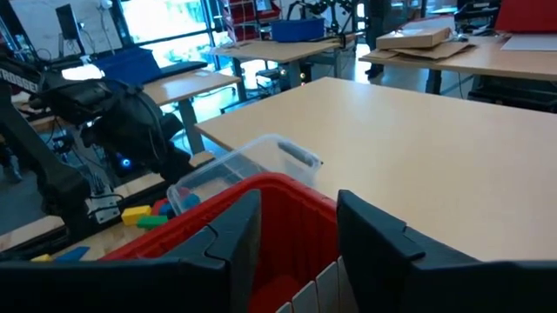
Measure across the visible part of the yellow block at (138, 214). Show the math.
Real size: about 6.4 cm
Edge pixels: (122, 217), (149, 213)
Apparent size = sqrt((149 - 122)^2 + (217 - 213)^2) = 27 px
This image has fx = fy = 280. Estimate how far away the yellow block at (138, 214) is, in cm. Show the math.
Distance = focal length * real size / apparent size = 280 * 6.4 / 27 = 66.4 cm
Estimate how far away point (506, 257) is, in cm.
43.0
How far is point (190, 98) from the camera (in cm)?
205.9
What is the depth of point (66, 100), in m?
0.453
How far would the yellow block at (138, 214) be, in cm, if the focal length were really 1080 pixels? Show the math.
Distance = focal length * real size / apparent size = 1080 * 6.4 / 27 = 256.0 cm
